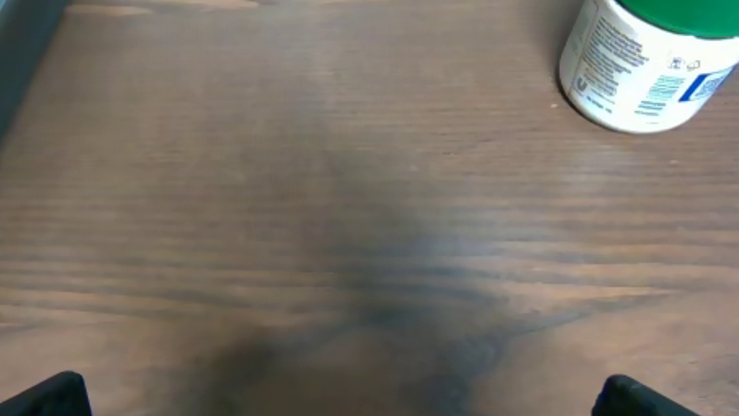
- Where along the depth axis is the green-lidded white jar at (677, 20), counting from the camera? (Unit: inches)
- 7.8 inches.
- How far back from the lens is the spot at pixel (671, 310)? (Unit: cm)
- 21.4 centimetres.
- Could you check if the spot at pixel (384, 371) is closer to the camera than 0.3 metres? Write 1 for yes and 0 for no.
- 1
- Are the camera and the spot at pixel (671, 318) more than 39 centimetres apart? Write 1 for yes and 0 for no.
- 0
